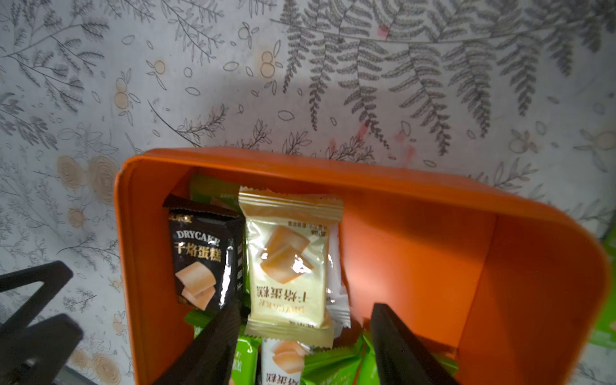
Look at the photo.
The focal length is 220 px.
Q1. If this photo were flipped left-to-right, would the black packet near (206, 227) appear to the right or left of the green cookie packet near (330, 366)?
A1. Right

Q2. From the camera's perspective, if the gripper moves sideways to knock the black packet near (206, 227) aside, is the gripper side farthest from the black packet near (206, 227) its right or left?
A2. Right

Q3. Which way does the storage box near (482, 265) travel if it's shoved outward, away from the photo's middle, right or left?
A3. Right

Q4. To slide the storage box near (482, 265) toward the centre of the photo, which side of it should I push, left or right?
A4. Right

